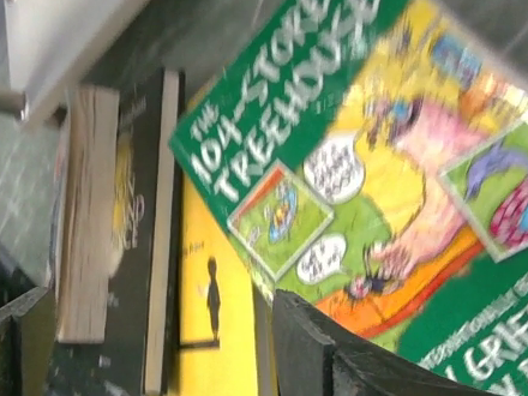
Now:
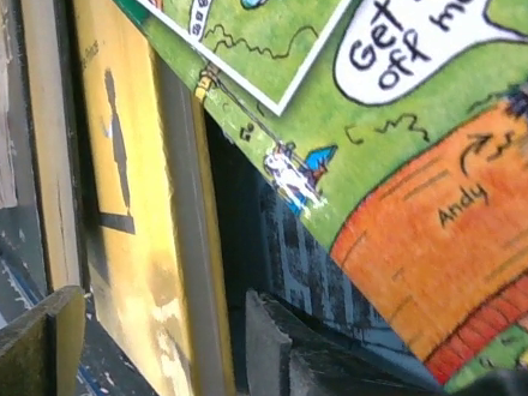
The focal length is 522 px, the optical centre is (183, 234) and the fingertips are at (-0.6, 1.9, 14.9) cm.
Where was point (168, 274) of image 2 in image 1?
[245, 375]
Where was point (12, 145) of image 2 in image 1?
[111, 299]
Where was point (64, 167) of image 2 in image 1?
[162, 312]
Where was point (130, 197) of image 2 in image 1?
[218, 327]
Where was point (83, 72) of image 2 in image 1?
[184, 258]
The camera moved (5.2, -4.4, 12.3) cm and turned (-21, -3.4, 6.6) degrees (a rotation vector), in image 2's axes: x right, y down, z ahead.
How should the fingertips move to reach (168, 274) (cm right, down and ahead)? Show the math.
Match in image 1: (245, 375)
Lens distortion: small
With the camera's turn undone = (245, 375) rotated by (21, 3.4, -6.6) degrees = (279, 171)
Disparity in x = 279 - 168 = 111 px
Pixels from centre = 279 - 183 = 96 px
Depth = (focal length * move right - pixels from centre * move ahead) / disparity = (522 * 5.2 - 96 * 12.3) / 111 = (2714.4 - 1180.8) / 111 = 1533.6 / 111 = 13.8 cm
Right of the camera = (x - centre x) * depth / focal length = (168 - 183) * 13.8 / 522 = -0.4 cm
Down from the camera = (y - centre y) * depth / focal length = (274 - 234) * 13.8 / 522 = 1.1 cm
From the fingertips = (right, down, depth) - fingertips = (-0.4, 1.1, 13.8) - (-0.6, 1.9, 14.9) = (0.2, -0.8, -1.1) cm
Between the fingers? maybe
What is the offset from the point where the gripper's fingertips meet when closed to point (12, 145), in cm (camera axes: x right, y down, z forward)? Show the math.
Match in image 1: (111, 299)
Lens distortion: small
With the camera's turn undone = (111, 299) rotated by (21, 3.4, -6.6) degrees = (138, 112)
Disparity in x = 138 - 12 = 126 px
Pixels from centre = 138 - 183 = -45 px
Depth = (focal length * move right - pixels from centre * move ahead) / disparity = (522 * 5.2 - (-45) * 12.3) / 126 = (2714.4 - (-553.5)) / 126 = 3267.9 / 126 = 25.9 cm
Right of the camera = (x - centre x) * depth / focal length = (12 - 183) * 25.9 / 522 = -8.5 cm
Down from the camera = (y - centre y) * depth / focal length = (145 - 234) * 25.9 / 522 = -4.4 cm
From the fingertips = (right, down, depth) - fingertips = (-8.5, -4.4, 25.9) - (-0.6, 1.9, 14.9) = (-7.9, -6.3, 11.0) cm
Between the fingers? no
